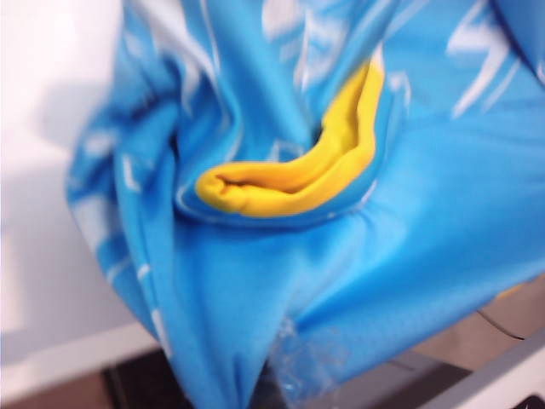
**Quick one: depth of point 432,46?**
25 cm.

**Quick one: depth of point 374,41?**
23 cm.

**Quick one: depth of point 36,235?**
16 cm.

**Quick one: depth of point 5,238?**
16 cm.

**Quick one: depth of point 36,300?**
16 cm.

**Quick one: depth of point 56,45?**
16 cm.

